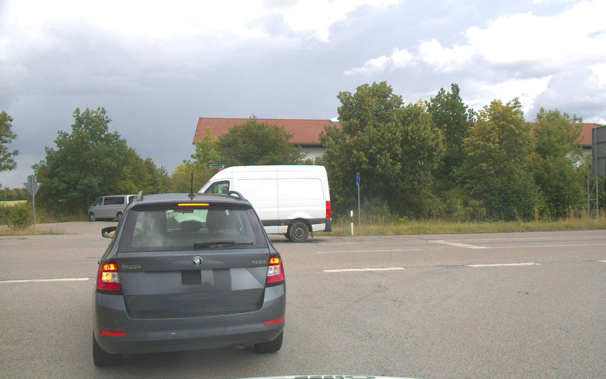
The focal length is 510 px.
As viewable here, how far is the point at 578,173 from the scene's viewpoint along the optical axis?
31.1 meters

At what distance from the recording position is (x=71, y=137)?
40829 millimetres

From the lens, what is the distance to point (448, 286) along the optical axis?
324 inches

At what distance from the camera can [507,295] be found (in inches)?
292

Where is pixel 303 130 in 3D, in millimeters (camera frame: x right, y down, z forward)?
(-483, -5551, 53005)

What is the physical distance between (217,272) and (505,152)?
2982cm

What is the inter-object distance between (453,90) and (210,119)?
28.6 meters

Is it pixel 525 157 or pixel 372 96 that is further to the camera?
pixel 525 157

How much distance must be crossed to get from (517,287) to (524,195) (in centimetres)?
2437

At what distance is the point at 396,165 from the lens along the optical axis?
2856 centimetres

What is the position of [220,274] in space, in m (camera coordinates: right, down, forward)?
(-0.68, 0.66, 4.00)

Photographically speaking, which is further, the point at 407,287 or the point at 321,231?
the point at 321,231

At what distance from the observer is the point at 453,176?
36805 millimetres

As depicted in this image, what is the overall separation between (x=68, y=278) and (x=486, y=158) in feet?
93.2

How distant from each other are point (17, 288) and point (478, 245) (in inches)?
477

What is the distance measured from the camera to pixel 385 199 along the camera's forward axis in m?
33.2

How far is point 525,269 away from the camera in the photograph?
32.1 feet

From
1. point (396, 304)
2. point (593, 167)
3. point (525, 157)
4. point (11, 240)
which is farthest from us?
point (525, 157)

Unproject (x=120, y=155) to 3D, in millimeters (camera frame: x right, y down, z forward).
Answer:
(-16329, -2523, 44264)

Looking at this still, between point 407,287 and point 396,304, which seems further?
point 407,287

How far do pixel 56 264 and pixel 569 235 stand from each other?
17.6m

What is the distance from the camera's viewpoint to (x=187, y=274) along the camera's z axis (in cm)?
382

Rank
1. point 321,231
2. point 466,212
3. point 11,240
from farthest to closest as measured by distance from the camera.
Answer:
point 466,212 > point 11,240 > point 321,231
